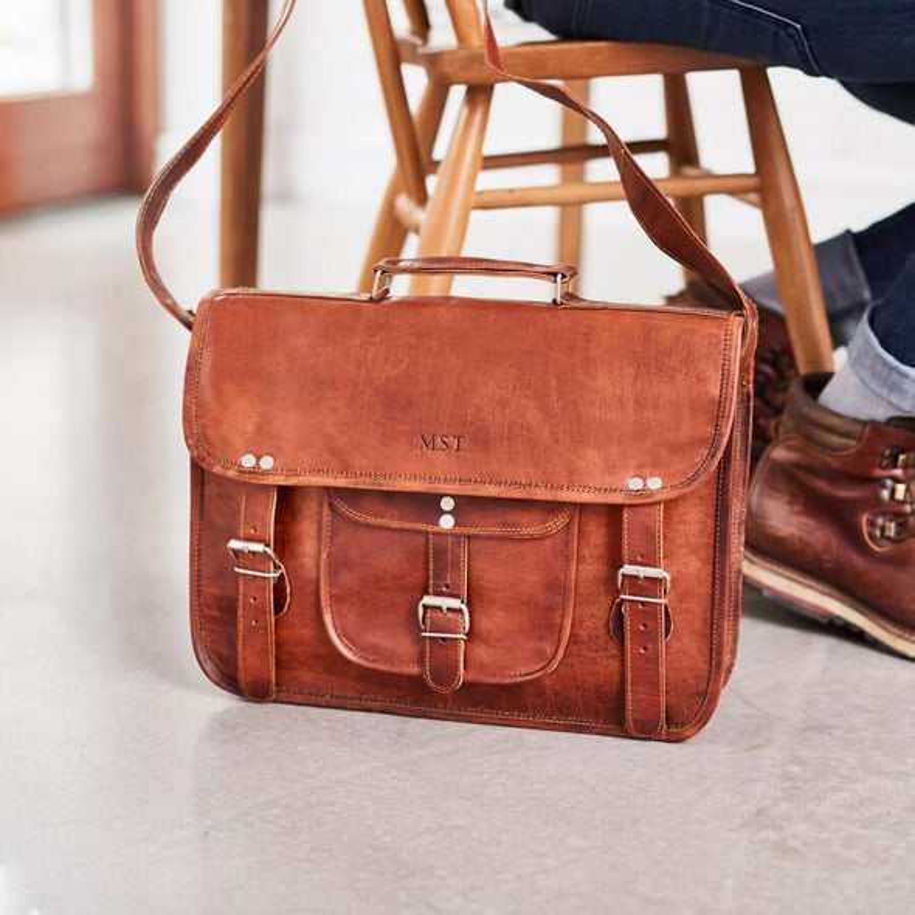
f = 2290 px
**Question:** Identify whichever of the satchel flap at [459, 397] and the stool seat lies farther from the camera.
**Answer:** the stool seat

**Question:** depth from camera for the spot at [78, 706]
(Unit: metres)
**Answer:** 1.86 m

**Question:** dist the spot at [78, 706] to the stool seat at [562, 61]? (Unit: metres)
**Answer:** 0.74 m

**Question:** Straight-line distance, the satchel flap at [459, 397] to the spot at [438, 360]? (Unit: metres)
**Answer:** 0.03 m

**Question:** Could you work out the distance between the spot at [690, 345] and the spot at [895, 680]? (Unit: metres)
**Answer:** 0.40 m

